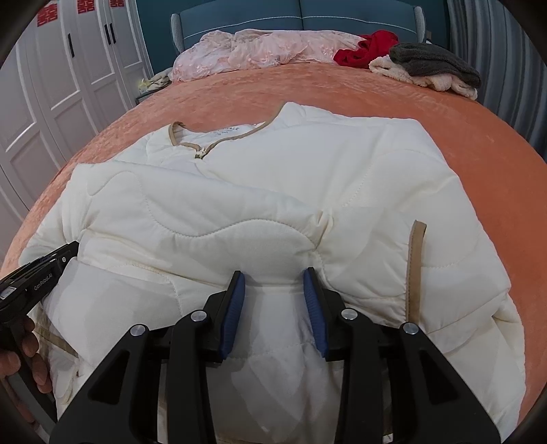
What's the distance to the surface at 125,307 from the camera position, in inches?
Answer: Approx. 3.7 inches.
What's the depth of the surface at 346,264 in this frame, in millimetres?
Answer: Approx. 107 millimetres.
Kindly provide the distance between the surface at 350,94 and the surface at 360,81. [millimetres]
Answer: Approx. 199 millimetres.
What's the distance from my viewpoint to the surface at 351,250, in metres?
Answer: Approx. 0.107 metres.
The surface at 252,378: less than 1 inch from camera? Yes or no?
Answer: No.
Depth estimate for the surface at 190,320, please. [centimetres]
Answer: Approx. 7.1 centimetres.
